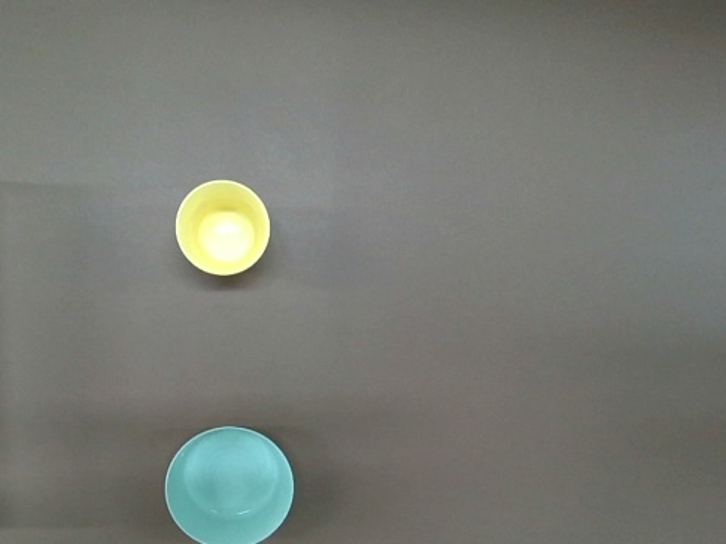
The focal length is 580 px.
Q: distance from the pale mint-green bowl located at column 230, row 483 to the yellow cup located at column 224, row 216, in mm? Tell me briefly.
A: Somewhere around 264 mm.
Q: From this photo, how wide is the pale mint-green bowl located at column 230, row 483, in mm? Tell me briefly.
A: 120 mm
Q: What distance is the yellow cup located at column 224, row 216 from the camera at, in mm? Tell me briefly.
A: I'd say 546 mm.
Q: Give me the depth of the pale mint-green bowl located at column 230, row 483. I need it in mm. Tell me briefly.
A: 587 mm or so.
